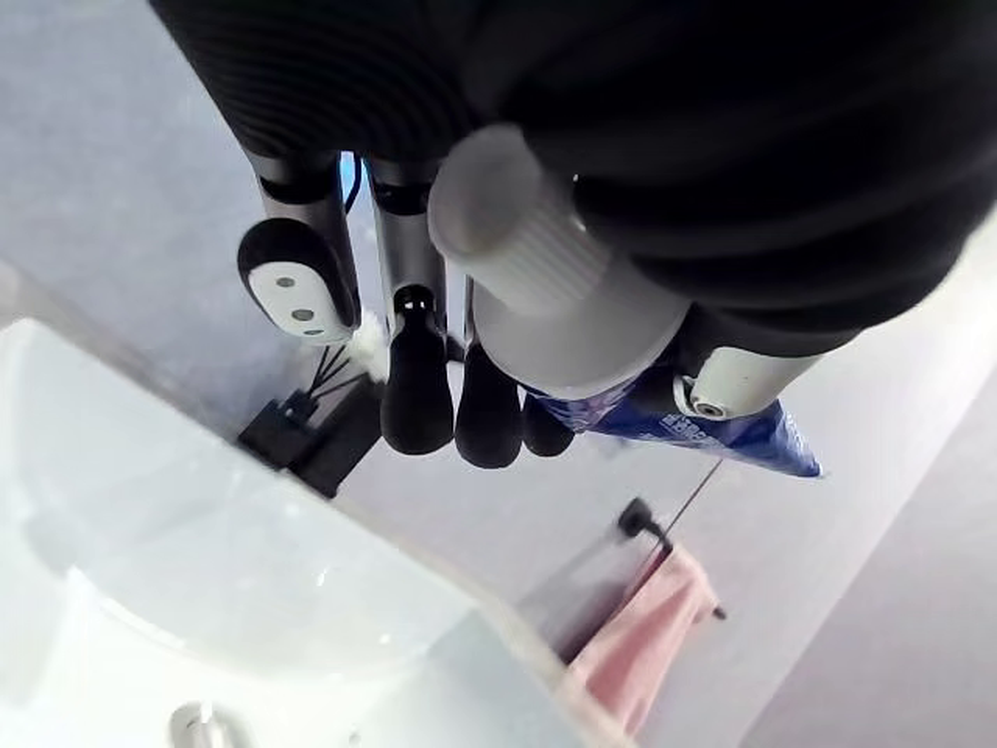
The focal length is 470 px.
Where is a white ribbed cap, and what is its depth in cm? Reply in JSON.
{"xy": [503, 222], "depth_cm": 6.1}
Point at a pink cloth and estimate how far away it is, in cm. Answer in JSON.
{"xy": [648, 622], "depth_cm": 70.0}
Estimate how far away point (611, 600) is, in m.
0.663
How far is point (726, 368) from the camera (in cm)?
8.1
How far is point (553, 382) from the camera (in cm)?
8.3
